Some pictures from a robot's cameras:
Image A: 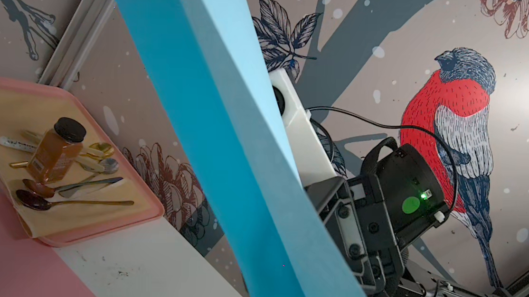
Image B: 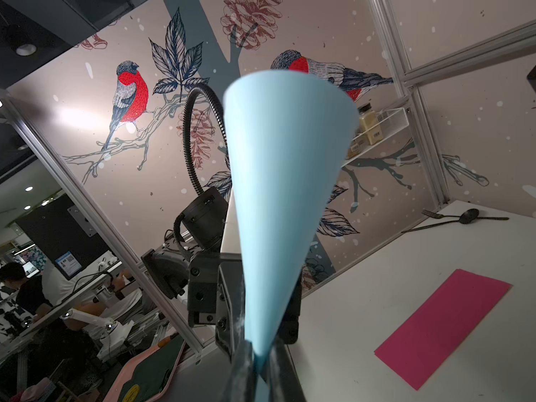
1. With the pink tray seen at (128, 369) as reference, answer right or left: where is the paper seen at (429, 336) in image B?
right
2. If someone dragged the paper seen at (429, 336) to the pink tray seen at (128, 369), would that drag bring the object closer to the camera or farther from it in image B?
farther
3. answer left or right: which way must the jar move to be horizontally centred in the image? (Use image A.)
right
